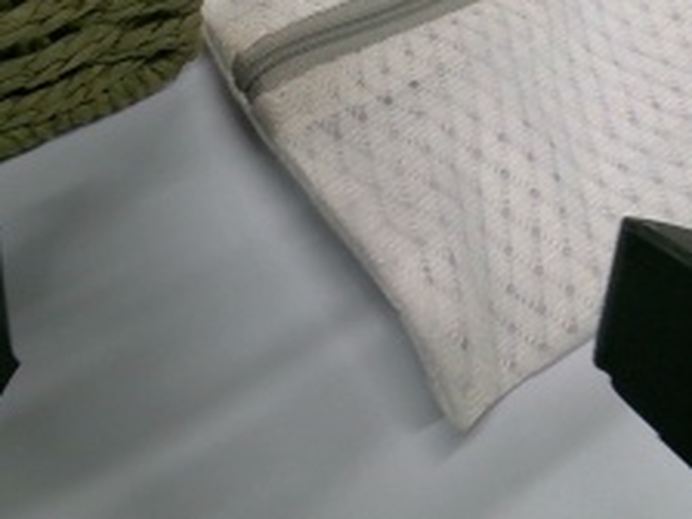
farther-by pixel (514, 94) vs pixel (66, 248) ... 34 millimetres.
